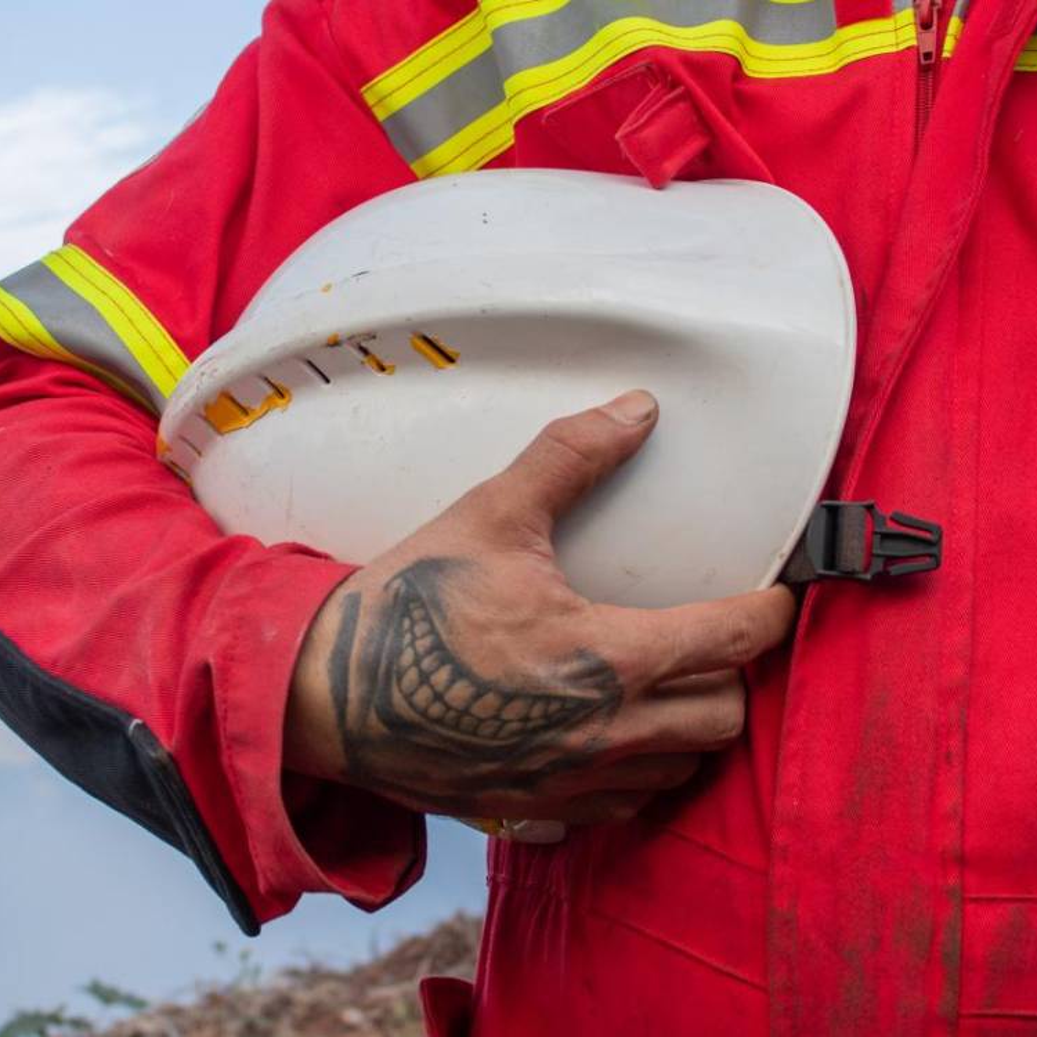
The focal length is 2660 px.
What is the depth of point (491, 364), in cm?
98.9
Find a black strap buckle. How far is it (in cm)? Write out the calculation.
Position in the image: (863, 545)
Edges: (794, 550), (943, 538)
Span in the image = √((943 - 794)² + (550 - 538)²) = 149 px
Physical span ≈ 5.4 cm
Depth = focal length · physical span / span in the image = 2660 · 5.4 / 149 = 96.4 cm
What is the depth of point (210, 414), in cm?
105.4
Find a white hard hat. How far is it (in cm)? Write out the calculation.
Position in the image: (528, 353)
Edges: (173, 394), (853, 353)
Span in the image = √((853 - 173)² + (394 - 353)²) = 681 px
Physical span ≈ 25.3 cm
Depth = focal length · physical span / span in the image = 2660 · 25.3 / 681 = 98.8 cm
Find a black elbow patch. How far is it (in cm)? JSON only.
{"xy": [58, 712], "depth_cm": 100.4}
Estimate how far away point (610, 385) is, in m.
0.97
